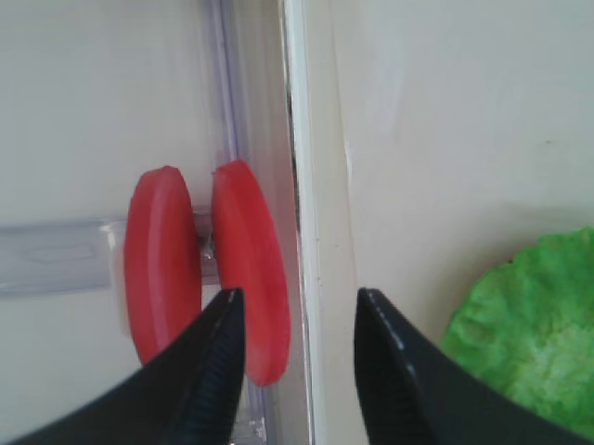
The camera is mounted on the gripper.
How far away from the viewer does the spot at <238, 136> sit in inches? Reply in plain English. Somewhere near 8.1 inches.
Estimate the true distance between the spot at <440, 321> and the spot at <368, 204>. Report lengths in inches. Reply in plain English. Somewhere around 2.9 inches.
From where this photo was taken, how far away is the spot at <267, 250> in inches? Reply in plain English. It's 5.5 inches away.
